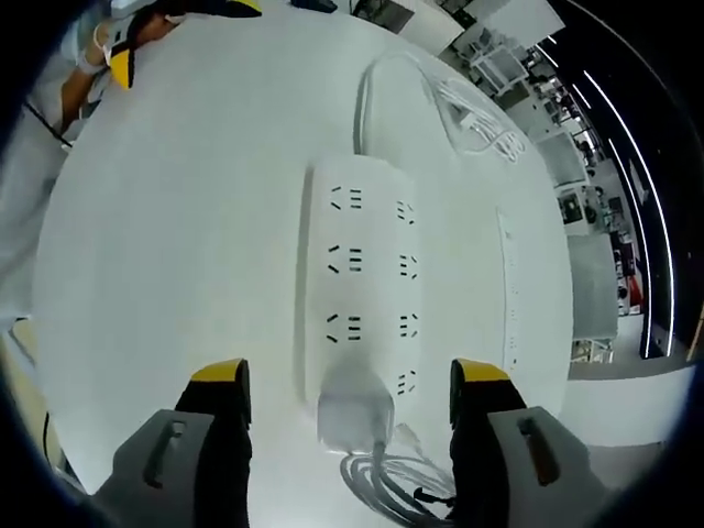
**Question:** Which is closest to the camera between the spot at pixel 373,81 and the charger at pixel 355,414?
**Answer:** charger at pixel 355,414

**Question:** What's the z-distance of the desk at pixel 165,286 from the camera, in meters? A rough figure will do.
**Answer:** 0.12

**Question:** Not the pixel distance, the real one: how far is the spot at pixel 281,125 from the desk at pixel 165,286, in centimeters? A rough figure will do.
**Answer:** 17

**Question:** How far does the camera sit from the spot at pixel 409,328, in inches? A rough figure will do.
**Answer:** 6

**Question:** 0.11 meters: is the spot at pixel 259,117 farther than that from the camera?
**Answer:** Yes

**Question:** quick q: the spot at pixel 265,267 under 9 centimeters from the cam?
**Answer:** No

